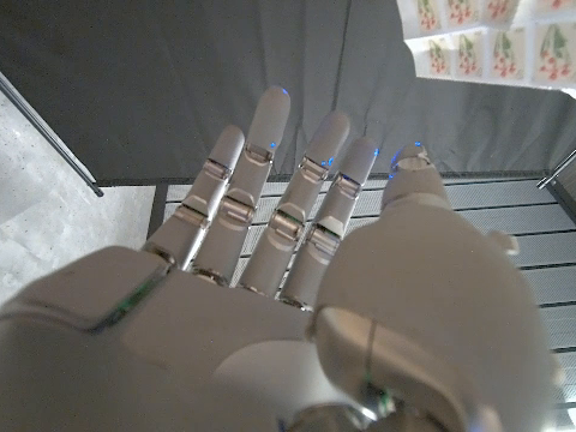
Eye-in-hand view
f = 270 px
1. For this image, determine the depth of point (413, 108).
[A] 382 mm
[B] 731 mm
[B] 731 mm
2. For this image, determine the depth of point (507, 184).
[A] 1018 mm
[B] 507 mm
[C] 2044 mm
[C] 2044 mm
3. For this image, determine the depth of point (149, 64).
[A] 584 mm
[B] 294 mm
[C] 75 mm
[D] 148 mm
[A] 584 mm
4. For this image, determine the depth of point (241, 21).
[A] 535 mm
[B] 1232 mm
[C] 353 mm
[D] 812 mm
[A] 535 mm
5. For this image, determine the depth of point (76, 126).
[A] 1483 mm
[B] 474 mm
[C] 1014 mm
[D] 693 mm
[D] 693 mm
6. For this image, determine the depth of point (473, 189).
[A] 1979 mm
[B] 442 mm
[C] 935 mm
[A] 1979 mm
